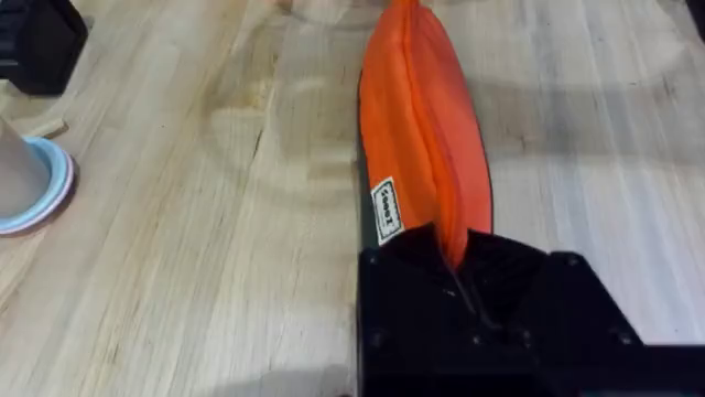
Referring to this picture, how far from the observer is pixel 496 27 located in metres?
0.379

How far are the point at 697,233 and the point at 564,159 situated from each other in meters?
0.098

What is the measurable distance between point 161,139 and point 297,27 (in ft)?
0.550

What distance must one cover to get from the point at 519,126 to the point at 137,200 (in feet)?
0.998

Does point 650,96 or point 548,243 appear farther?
point 650,96

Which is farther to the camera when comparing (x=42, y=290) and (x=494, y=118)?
(x=494, y=118)

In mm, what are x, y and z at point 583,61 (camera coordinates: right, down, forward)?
(208, -125, 356)

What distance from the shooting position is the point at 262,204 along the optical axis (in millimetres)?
298

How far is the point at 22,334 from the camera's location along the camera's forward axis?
258mm

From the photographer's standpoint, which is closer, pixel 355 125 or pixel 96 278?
pixel 96 278

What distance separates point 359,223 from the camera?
288mm

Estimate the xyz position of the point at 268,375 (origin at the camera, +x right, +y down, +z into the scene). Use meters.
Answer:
(-0.049, 0.105, 0.243)

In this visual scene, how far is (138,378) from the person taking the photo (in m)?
0.244

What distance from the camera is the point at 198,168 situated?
314mm

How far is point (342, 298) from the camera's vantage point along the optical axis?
0.264 metres

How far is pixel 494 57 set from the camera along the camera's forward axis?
36.0cm

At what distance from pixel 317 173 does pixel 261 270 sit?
8.5 cm

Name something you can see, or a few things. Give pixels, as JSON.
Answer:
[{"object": "pouch", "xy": [424, 145]}]
